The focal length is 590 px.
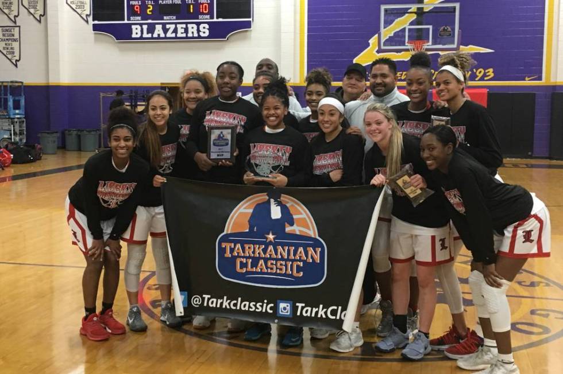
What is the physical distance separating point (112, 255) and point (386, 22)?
12468 millimetres

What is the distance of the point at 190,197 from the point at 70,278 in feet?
6.46

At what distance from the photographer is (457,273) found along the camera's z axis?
547 cm

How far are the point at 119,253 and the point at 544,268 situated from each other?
3917 mm

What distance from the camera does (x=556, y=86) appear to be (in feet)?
46.9

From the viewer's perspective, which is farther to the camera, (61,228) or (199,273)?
(61,228)

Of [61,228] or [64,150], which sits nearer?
[61,228]

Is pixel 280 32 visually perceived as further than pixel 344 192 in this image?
Yes

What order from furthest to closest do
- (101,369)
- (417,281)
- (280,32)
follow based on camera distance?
(280,32) → (417,281) → (101,369)

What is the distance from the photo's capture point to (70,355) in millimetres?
3498

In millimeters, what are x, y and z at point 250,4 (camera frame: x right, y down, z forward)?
(-799, -4743, 15305)

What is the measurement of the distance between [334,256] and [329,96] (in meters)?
1.09

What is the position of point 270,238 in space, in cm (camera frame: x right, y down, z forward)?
(-7, 32, 362)

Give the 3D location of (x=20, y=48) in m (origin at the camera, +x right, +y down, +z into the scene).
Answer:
(-7.47, -3.97, 16.83)

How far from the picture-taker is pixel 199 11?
15.6 m

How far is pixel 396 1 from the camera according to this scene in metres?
14.8

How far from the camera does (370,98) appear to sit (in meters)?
4.33

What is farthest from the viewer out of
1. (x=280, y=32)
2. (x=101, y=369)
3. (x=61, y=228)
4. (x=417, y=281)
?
(x=280, y=32)

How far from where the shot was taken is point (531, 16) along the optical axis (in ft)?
46.6

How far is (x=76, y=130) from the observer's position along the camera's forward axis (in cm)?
1662

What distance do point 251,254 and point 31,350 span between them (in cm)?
145

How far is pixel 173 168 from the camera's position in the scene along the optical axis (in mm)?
4133

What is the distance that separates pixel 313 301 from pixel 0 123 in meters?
14.8
